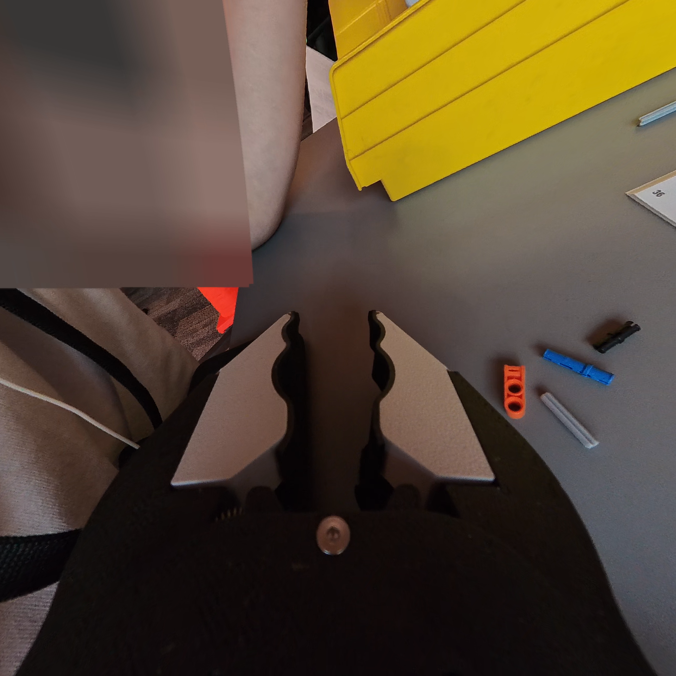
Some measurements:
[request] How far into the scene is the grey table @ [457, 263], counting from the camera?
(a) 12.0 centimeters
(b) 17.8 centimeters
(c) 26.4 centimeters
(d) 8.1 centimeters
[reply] b
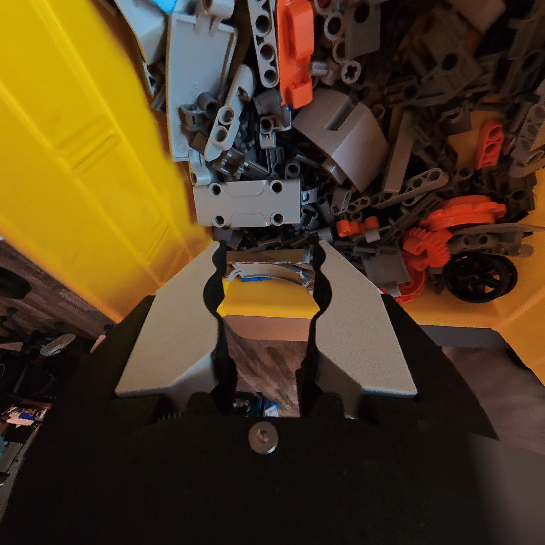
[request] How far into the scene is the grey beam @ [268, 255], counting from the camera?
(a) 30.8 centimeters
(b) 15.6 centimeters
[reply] b
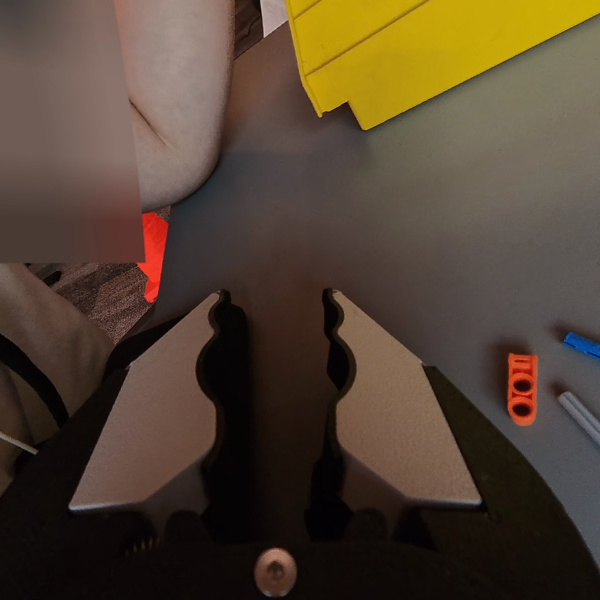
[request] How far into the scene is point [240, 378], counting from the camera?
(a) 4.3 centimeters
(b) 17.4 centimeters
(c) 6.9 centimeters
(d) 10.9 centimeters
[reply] b
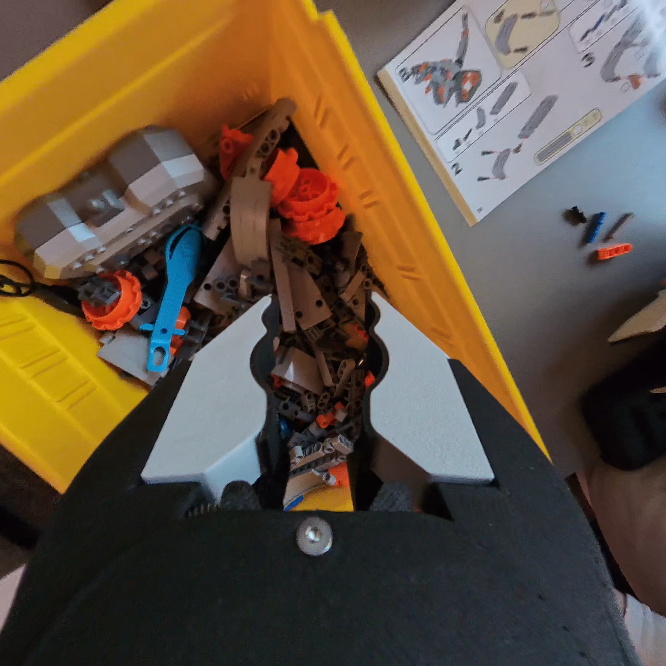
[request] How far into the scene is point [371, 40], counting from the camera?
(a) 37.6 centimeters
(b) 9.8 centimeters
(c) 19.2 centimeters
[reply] c
